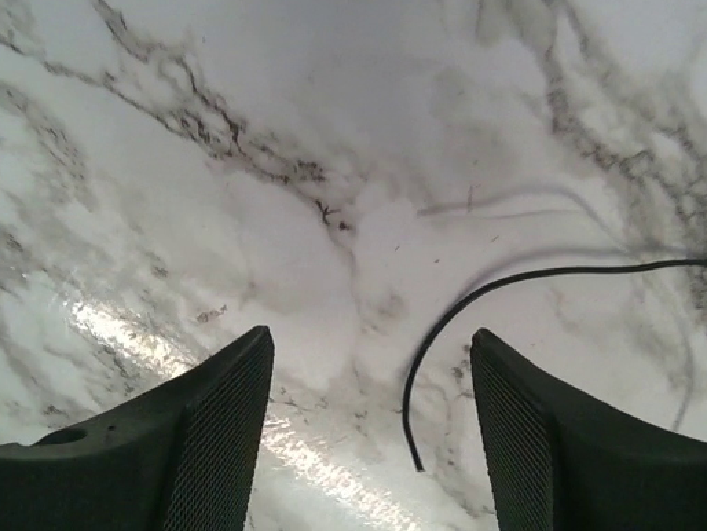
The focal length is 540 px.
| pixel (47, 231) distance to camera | 170 millimetres |
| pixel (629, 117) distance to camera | 183 millimetres |
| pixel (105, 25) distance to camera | 157 millimetres |
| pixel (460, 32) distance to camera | 169 millimetres |
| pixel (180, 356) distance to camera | 185 millimetres |
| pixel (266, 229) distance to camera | 178 millimetres |
